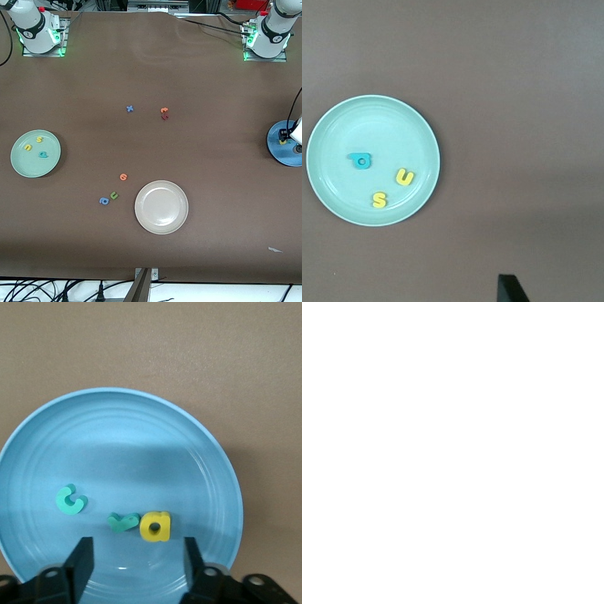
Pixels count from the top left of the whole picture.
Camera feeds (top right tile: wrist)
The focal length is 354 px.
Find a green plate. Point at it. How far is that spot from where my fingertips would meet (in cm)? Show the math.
Where the fingertips would meet: at (397, 282), depth ≈ 16.4 cm
Green plate: at (331, 189), depth ≈ 54.9 cm
Forward = object depth - fingertip depth = 54.9 - 16.4 = 38.5 cm
Right of the fingertips ≈ -12.7 cm
Down from the fingertips ≈ -0.4 cm
Distance = √(forward² + right² + down²) = √(38.5² + (-12.7)² + (-0.4)²) = 40.5 cm
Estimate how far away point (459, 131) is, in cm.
54.8
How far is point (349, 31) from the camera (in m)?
0.525
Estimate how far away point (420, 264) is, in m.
0.579
